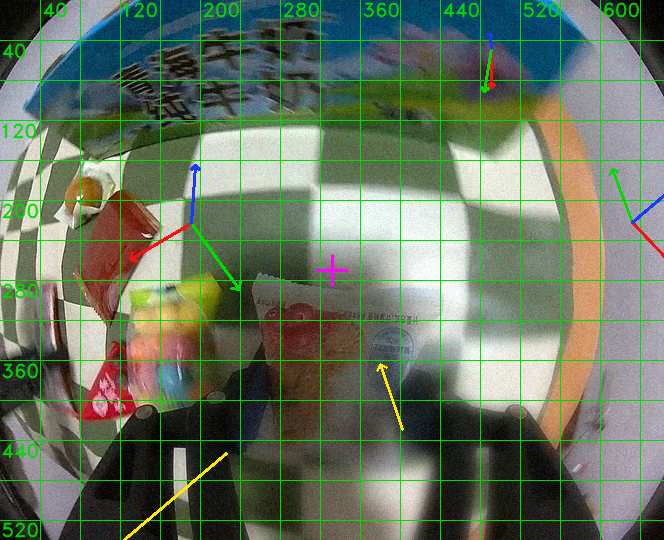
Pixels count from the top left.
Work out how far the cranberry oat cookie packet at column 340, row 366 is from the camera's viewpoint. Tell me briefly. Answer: Approximately 88mm.
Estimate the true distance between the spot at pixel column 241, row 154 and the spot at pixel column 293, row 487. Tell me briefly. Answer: Roughly 176mm in a straight line.
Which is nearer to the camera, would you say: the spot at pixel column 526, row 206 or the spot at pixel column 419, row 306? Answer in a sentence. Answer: I'd say the spot at pixel column 419, row 306.
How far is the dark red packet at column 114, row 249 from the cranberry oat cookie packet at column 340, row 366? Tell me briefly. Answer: roughly 150mm
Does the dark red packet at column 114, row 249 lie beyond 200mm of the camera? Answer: no
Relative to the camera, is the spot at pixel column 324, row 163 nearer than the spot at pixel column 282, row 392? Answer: no
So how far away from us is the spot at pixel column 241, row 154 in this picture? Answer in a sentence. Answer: The spot at pixel column 241, row 154 sits about 117mm away.
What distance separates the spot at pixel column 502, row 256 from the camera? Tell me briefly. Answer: About 104mm from the camera.
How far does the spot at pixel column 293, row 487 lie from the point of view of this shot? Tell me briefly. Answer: 102mm or so.
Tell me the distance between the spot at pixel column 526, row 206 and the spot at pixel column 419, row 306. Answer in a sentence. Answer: It comes to 99mm.
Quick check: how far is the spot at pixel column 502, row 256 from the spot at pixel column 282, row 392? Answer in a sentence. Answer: I get 117mm.
